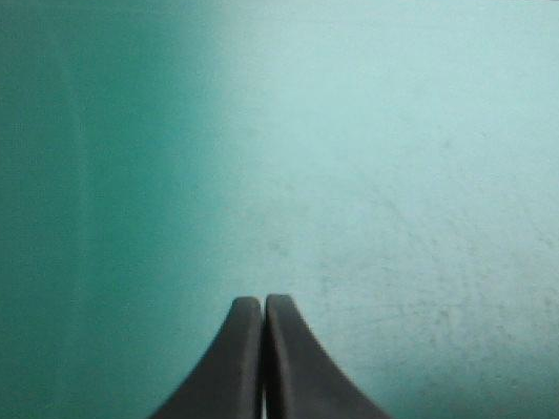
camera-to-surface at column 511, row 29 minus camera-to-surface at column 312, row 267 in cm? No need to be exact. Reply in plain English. Around 16 cm deeper.
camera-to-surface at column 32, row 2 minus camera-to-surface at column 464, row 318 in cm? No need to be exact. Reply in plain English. Around 12 cm deeper.
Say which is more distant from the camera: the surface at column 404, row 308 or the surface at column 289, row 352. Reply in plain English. The farther one is the surface at column 404, row 308.
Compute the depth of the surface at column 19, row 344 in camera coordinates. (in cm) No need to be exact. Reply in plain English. Its depth is about 30 cm.
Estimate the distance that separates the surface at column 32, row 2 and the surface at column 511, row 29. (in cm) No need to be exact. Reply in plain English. Looks like 45 cm.
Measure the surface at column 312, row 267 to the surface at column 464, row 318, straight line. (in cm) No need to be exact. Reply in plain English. Roughly 10 cm in a straight line.
